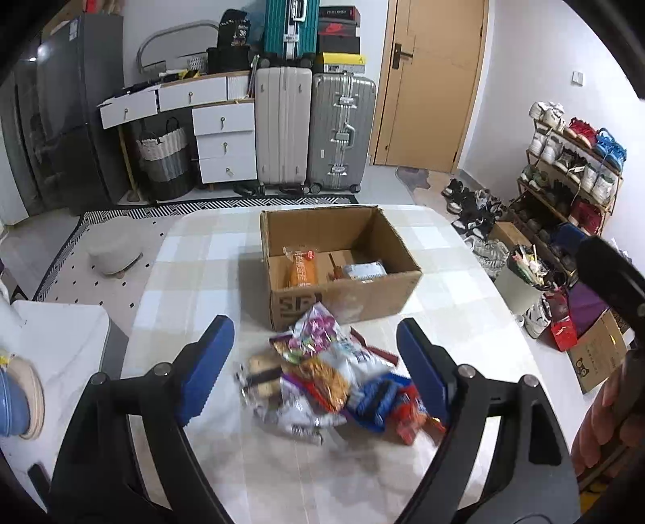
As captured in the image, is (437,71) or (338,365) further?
(437,71)

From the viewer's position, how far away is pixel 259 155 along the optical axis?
135.9 centimetres

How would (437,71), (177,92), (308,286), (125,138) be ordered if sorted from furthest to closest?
(437,71), (125,138), (177,92), (308,286)

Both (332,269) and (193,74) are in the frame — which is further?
(193,74)

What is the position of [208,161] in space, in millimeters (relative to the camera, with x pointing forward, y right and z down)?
(1341, -646, -563)

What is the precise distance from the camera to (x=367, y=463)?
0.684ft

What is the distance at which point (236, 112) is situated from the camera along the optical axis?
3.776 ft

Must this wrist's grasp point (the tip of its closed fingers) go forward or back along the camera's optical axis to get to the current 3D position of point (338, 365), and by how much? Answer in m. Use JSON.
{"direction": "forward", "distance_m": 0.130}

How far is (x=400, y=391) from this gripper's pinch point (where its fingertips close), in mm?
185

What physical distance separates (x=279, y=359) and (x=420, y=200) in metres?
1.619

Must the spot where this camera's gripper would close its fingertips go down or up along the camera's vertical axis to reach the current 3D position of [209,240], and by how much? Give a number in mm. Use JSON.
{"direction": "up", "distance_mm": 63}

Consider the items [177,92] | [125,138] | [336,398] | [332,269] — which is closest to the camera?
[336,398]

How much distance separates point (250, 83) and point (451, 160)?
6.482ft

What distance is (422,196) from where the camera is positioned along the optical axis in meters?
1.681

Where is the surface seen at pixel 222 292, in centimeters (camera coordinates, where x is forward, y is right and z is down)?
(39.0, -15.3, 6.2)

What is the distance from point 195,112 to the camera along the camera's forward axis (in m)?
1.101

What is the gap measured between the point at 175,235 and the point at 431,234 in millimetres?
594

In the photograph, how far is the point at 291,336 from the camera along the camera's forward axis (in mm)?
316

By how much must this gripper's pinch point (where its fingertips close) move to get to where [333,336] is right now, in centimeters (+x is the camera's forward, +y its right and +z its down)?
(17.6, 2.4, 7.0)

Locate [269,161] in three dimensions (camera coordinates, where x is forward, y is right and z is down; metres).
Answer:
(1.388, -0.272, -0.551)

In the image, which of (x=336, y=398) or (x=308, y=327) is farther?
(x=308, y=327)

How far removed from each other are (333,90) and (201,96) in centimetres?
72.2

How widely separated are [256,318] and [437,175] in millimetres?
2242

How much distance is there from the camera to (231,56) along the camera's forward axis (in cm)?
95.9

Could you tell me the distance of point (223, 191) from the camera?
59.80 inches

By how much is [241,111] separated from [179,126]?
525 millimetres

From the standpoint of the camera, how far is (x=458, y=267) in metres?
0.470
